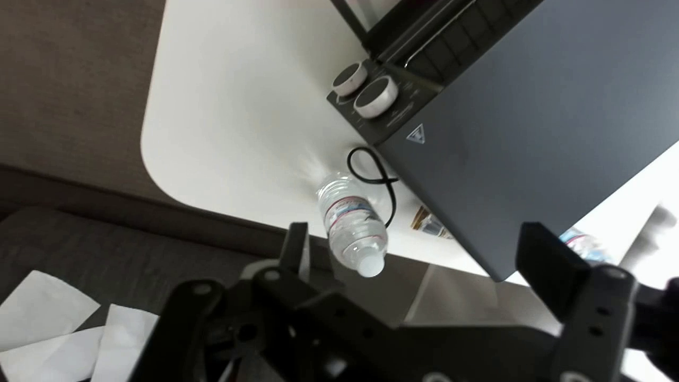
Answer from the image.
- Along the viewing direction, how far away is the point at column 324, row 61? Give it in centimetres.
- 48.8 centimetres.
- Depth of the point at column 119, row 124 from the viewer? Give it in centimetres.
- 120.2 centimetres.
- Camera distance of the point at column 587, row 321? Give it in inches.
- 3.5 inches.
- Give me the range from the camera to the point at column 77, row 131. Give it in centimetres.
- 118.7 centimetres.
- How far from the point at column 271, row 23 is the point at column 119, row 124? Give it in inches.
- 37.6 inches.
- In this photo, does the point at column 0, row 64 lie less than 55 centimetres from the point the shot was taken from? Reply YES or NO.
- NO.
